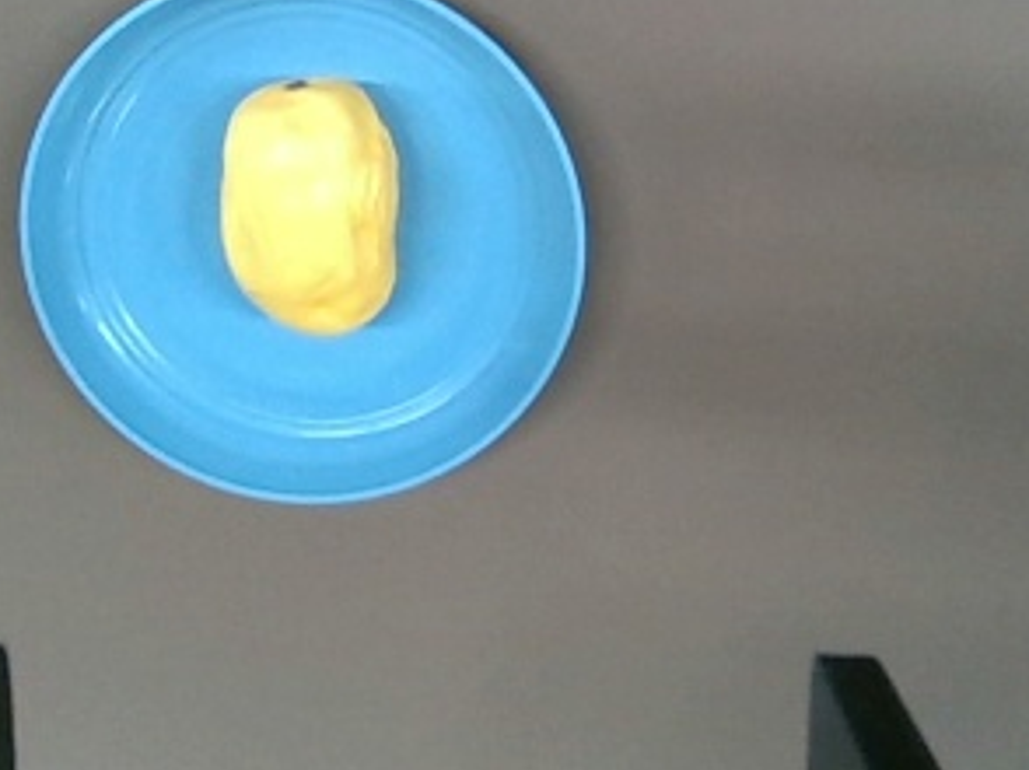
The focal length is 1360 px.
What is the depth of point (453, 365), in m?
0.50
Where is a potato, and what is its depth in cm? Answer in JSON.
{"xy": [313, 208], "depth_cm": 43.8}
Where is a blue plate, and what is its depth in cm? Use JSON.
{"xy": [470, 344], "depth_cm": 49.5}
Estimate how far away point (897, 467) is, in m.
0.52
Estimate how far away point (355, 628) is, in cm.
53.9
